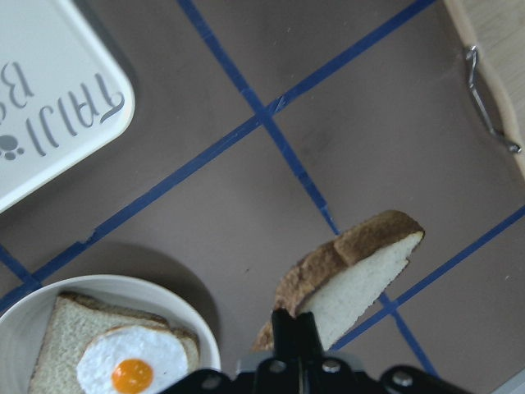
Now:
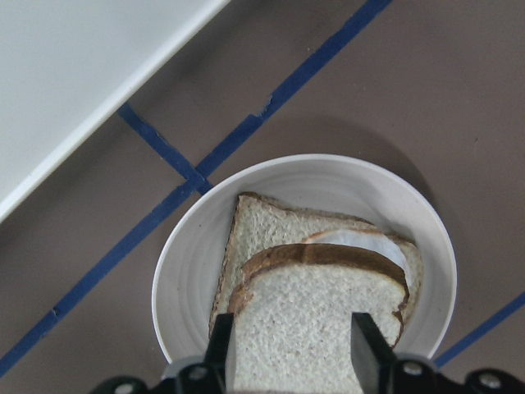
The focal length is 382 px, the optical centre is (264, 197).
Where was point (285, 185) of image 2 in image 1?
[101, 290]
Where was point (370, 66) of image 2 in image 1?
[166, 217]
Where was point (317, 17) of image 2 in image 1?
[129, 184]
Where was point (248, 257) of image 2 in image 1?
[62, 340]
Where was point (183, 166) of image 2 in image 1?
[22, 272]
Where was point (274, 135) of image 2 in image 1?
[94, 256]
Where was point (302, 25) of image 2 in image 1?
[118, 187]
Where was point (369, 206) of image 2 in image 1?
[163, 309]
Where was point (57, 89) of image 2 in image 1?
out of view
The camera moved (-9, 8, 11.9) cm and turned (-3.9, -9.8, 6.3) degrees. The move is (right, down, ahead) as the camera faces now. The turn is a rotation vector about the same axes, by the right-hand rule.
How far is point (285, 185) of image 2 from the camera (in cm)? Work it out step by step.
In image 1: (101, 290)
Lens distortion: small
With the camera's turn undone = (101, 290) rotated by (3.9, 9.8, -6.3) degrees = (184, 271)
Disparity in x = 184 - 285 = -101 px
Pixels from centre = 184 - 264 = -80 px
Depth = (focal length * move right - pixels from centre * move ahead) / disparity = (382 * (-9) - (-80) * 11.9) / (-101) = (-3438 - (-952)) / (-101) = -2486 / (-101) = 24.6 cm
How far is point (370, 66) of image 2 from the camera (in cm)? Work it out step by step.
In image 1: (166, 217)
Lens distortion: small
With the camera's turn undone = (166, 217) rotated by (3.9, 9.8, -6.3) degrees = (235, 198)
Disparity in x = 235 - 370 = -135 px
Pixels from centre = 235 - 264 = -29 px
Depth = (focal length * move right - pixels from centre * move ahead) / disparity = (382 * (-9) - (-29) * 11.9) / (-135) = (-3438 - (-345.1)) / (-135) = -3092.9 / (-135) = 22.9 cm
